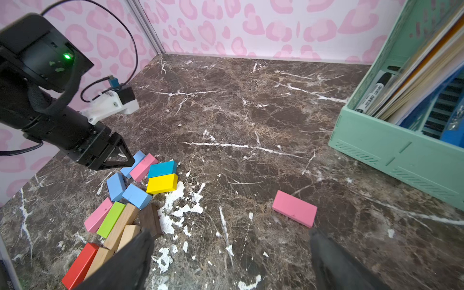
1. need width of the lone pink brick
3.0 cm
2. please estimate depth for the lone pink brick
25.0 cm
